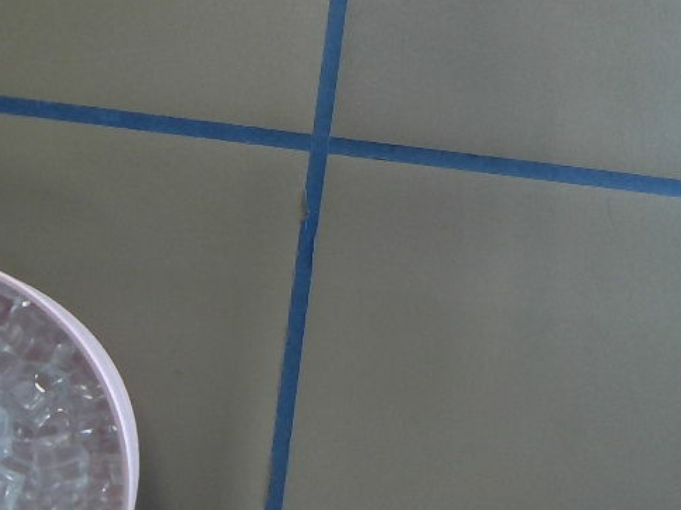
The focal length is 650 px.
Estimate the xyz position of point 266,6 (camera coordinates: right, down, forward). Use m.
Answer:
(-0.043, -0.145, 0.378)

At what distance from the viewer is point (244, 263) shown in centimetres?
37.2

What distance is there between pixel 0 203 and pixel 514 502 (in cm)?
33.7

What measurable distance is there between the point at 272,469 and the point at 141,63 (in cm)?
24.4

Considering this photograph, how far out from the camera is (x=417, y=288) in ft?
1.221

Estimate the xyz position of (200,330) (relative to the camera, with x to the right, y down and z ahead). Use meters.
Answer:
(-0.079, 0.043, 0.370)

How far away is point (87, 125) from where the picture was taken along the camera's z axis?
1.229 ft

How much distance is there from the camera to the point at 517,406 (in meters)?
0.370

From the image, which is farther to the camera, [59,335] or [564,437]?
[564,437]

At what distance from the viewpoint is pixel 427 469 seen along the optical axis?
1.207ft

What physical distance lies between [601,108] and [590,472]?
8.28 inches

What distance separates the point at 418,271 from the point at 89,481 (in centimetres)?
20.0

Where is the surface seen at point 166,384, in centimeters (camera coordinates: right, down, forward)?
(-9.7, 7.3, 36.9)

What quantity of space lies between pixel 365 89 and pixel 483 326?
153mm

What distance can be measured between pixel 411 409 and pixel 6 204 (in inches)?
10.14

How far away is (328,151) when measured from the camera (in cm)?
37.5

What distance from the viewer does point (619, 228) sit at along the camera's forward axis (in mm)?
374

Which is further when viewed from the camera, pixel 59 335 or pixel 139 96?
pixel 139 96

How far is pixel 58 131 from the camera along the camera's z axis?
1.228ft

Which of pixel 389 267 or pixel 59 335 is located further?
pixel 389 267

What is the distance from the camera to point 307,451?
0.368 meters
